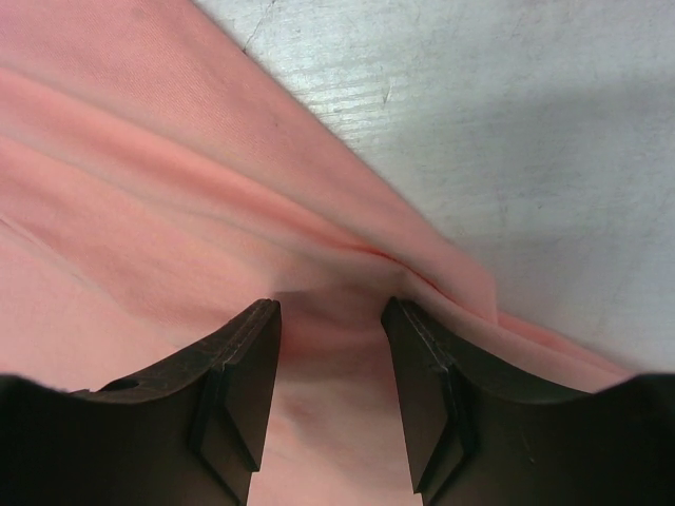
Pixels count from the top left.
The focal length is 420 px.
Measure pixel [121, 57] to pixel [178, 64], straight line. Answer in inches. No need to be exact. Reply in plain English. Straight line: 1 inch.
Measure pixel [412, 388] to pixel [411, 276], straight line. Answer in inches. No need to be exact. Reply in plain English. Straight line: 2 inches.
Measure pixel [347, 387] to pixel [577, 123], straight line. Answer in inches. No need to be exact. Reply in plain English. Straight line: 5 inches.
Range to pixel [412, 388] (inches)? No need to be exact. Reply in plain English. About 4 inches from the camera.
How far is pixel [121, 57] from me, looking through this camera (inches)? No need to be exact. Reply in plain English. 6 inches from the camera.
